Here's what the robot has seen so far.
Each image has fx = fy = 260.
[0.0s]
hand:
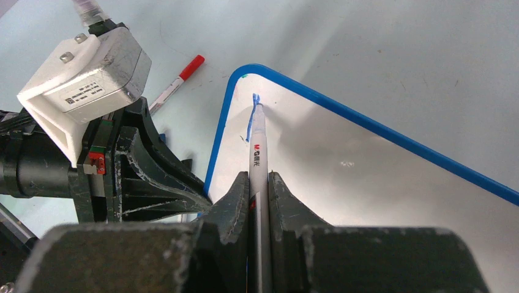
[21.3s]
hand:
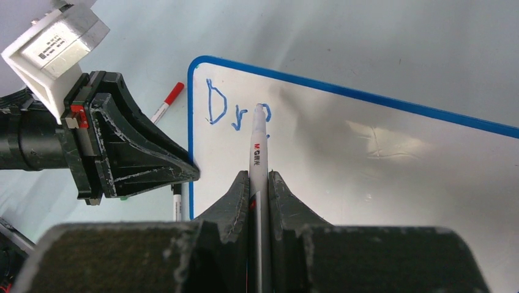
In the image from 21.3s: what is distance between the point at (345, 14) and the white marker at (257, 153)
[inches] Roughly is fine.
roughly 16 inches
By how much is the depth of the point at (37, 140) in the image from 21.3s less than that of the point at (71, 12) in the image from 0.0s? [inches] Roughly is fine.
8 inches
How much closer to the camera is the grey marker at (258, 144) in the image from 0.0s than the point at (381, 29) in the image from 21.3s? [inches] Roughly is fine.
11 inches
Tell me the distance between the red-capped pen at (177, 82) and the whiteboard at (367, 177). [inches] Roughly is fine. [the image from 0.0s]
roughly 11 inches
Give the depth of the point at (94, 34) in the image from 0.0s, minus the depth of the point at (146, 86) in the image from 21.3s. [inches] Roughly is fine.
-13 inches
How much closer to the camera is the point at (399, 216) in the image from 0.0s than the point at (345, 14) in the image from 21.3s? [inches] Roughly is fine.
10 inches
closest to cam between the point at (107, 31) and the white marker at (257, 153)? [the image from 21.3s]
the white marker at (257, 153)
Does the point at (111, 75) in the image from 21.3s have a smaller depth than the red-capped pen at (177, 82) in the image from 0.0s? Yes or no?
yes
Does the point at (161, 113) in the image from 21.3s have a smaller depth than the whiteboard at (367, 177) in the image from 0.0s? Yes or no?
no
